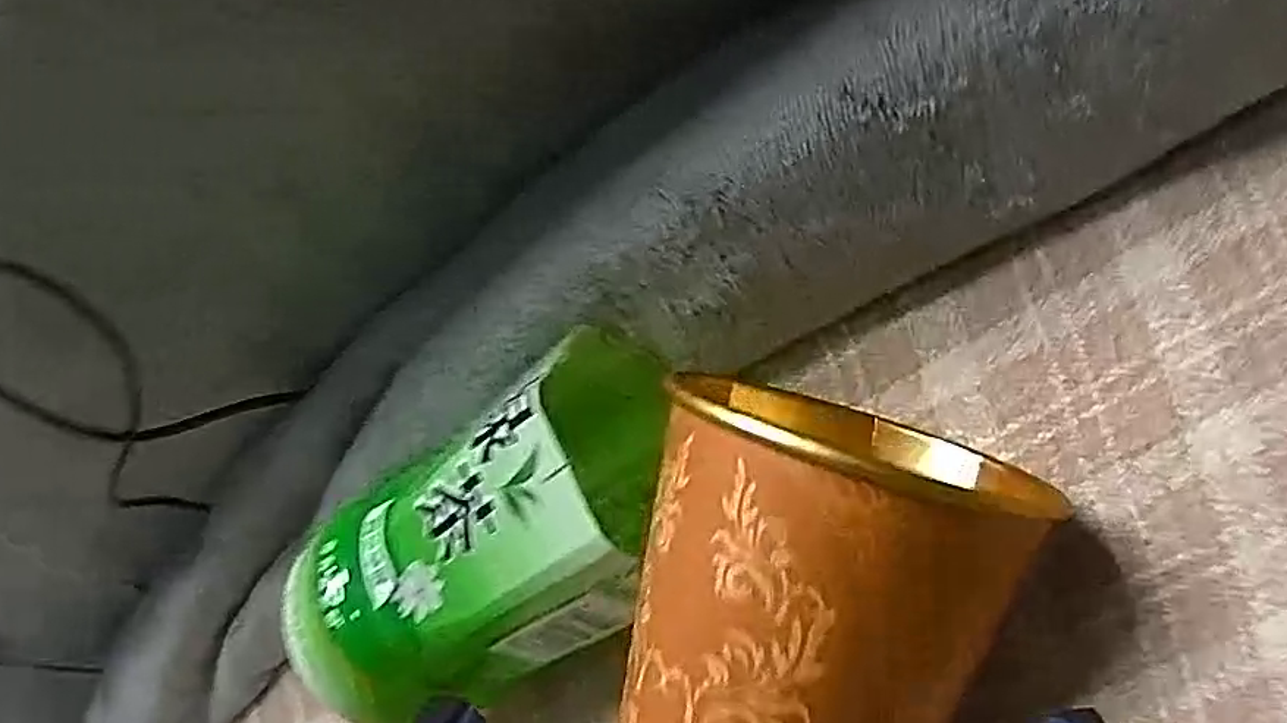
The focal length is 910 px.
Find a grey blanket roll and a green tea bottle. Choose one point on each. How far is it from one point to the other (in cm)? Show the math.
Grey blanket roll: at (1025, 62), depth ≈ 14.0 cm
Green tea bottle: at (487, 558), depth ≈ 18.0 cm
Gap across the image ≈ 13.5 cm
Depth gap = 18.0 - 14.0 = 4.0 cm
Total distance = √(gap across the image² + depth gap²) = √(13.5² + 4.0²) = 14.1 cm
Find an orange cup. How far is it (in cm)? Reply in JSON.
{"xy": [837, 565], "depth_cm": 11.8}
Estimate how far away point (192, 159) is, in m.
0.160
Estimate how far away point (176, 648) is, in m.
0.333
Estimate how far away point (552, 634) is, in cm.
18.8
